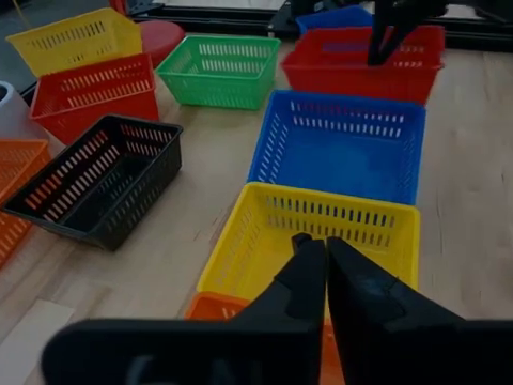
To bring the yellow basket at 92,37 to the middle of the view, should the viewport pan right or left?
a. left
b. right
a

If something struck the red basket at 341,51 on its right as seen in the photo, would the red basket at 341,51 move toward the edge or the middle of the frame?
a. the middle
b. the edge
a

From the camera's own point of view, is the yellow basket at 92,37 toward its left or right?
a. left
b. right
a

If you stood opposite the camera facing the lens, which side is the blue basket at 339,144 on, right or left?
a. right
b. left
b

